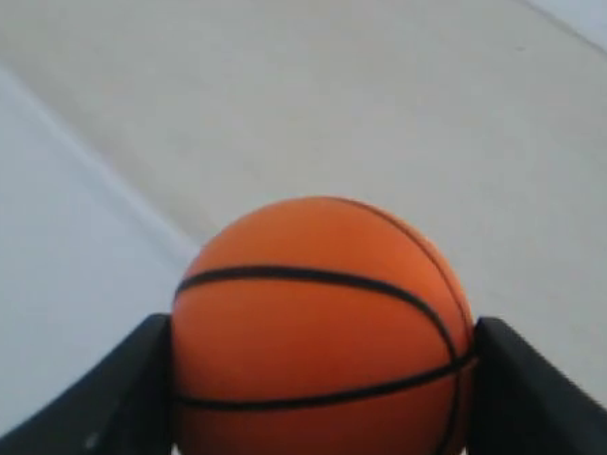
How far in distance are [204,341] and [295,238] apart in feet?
0.069

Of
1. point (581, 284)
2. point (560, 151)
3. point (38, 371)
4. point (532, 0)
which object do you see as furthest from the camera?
point (532, 0)

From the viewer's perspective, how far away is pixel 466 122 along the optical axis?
359mm

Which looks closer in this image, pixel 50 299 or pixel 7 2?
pixel 50 299

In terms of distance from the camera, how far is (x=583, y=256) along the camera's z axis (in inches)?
13.44

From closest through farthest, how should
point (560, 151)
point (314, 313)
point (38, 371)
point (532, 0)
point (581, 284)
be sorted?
point (314, 313) < point (38, 371) < point (581, 284) < point (560, 151) < point (532, 0)

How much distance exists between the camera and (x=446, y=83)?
365 mm

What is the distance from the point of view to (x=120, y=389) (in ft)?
0.298

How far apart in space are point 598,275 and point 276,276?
0.282 metres

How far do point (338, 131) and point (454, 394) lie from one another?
0.829 ft

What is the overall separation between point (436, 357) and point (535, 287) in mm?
249

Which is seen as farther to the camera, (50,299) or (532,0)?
(532,0)

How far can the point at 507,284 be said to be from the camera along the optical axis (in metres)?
0.330

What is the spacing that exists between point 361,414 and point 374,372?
1.2 centimetres

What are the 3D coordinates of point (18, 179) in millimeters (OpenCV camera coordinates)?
(-130, -22, 313)

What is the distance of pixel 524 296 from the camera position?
32.9cm

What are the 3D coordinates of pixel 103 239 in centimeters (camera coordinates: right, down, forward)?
(-9.1, 0.5, 31.0)

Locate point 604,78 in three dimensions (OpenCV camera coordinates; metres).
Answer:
(0.176, -0.087, 0.382)

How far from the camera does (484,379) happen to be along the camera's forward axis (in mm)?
108

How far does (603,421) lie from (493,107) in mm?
302

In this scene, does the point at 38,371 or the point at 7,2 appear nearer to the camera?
the point at 38,371

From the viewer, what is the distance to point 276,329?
0.099m

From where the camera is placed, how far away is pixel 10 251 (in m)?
0.303
